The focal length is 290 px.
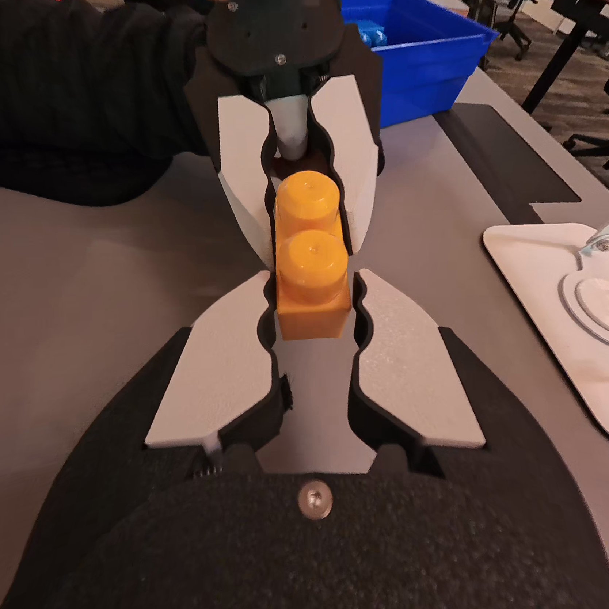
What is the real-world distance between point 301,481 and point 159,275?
0.232 meters

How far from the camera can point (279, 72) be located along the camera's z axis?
15.1 cm

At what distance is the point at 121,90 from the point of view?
233 mm

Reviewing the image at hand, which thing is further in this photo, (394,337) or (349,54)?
(349,54)

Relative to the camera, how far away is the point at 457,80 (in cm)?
41.0

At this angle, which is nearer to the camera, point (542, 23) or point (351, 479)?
point (351, 479)

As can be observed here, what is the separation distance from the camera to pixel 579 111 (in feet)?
7.608

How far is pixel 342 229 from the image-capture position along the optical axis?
147mm

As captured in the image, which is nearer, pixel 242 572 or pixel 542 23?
pixel 242 572

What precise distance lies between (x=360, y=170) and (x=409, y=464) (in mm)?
128

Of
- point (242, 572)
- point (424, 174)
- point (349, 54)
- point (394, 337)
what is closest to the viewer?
point (242, 572)

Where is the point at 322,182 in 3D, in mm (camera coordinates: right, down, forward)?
(8, -51, 120)

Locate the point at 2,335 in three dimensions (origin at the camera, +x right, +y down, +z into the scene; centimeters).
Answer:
(-20.3, 2.0, 20.8)

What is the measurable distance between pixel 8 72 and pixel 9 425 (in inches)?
10.14

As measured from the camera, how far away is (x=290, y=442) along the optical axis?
0.190 meters

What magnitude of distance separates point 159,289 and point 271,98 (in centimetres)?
16.1

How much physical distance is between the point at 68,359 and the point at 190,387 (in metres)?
0.182

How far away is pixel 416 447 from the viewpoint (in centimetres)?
6.3

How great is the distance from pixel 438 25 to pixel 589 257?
1.347 ft

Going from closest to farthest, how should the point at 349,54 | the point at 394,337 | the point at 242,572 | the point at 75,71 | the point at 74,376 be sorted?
the point at 242,572 → the point at 394,337 → the point at 349,54 → the point at 74,376 → the point at 75,71

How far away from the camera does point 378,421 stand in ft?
0.226

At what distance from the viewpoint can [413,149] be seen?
15.26 inches

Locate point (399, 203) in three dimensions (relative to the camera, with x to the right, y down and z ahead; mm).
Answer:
(108, -115, 325)
